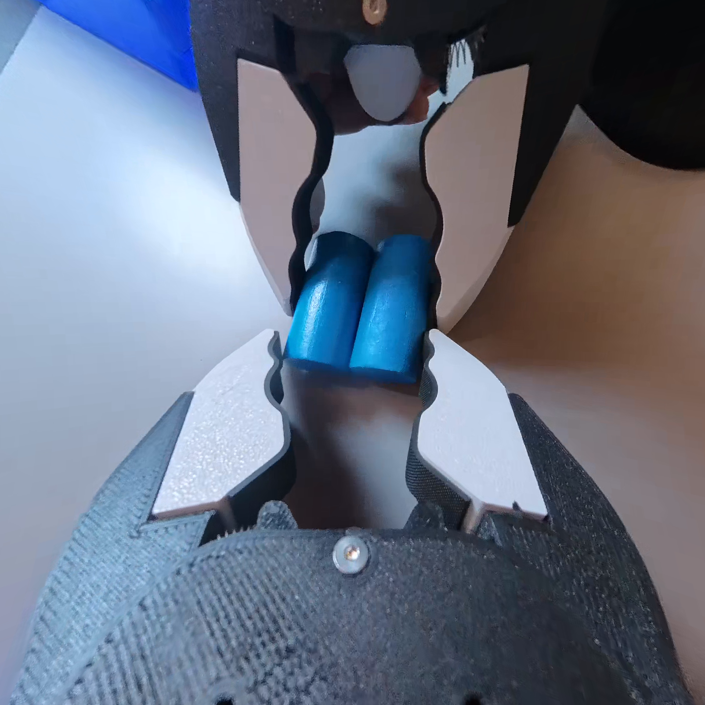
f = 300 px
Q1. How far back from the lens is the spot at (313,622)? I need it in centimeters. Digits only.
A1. 4.2

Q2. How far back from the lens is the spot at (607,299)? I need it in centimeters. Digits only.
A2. 14.5

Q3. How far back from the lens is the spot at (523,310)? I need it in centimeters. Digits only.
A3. 14.7

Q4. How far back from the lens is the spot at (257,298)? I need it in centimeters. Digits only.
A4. 16.0

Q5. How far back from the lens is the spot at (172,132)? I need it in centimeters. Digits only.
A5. 19.6

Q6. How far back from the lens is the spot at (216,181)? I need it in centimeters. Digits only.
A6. 18.3

